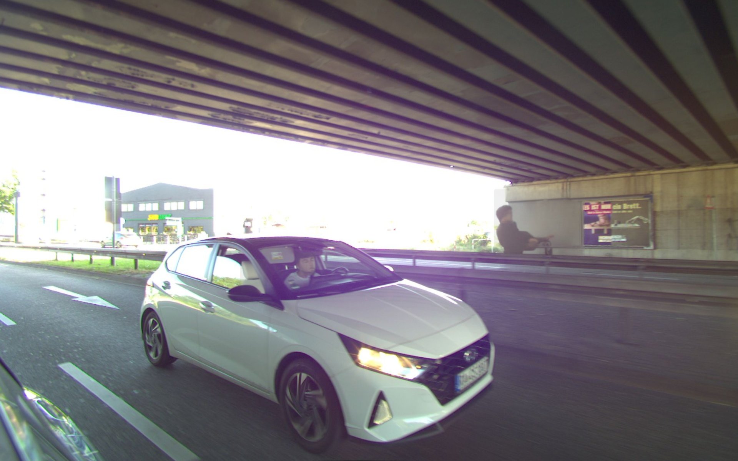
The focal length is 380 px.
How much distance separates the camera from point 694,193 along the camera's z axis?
759 inches

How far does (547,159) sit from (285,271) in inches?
767

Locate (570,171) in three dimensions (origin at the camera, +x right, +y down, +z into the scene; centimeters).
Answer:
(1212, -327, 2240)

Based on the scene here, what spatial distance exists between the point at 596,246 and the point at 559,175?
4.61 meters

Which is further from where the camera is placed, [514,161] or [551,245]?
[551,245]

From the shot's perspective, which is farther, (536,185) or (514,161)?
(536,185)

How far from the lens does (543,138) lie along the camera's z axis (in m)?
14.9

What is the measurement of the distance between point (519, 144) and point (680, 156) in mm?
8927

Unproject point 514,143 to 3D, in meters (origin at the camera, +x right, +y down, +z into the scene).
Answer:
(6.16, -3.39, 15.65)

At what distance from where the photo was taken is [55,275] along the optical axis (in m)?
13.7

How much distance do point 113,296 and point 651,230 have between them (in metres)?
24.1

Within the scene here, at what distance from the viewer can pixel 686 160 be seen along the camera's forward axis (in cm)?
1990

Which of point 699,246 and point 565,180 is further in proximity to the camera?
point 565,180

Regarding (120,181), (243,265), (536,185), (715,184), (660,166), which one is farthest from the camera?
(536,185)

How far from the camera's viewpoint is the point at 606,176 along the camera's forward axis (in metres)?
22.0

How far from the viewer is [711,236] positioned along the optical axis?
18.9m

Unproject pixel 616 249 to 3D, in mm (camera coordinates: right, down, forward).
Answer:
(14122, 1081, 21389)

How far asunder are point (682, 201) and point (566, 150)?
814cm

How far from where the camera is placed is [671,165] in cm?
2027

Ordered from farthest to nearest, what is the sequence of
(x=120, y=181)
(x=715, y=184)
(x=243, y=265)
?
(x=715, y=184), (x=120, y=181), (x=243, y=265)

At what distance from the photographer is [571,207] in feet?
75.0

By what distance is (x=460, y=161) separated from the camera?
20.3 m

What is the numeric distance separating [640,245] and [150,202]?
2246 inches
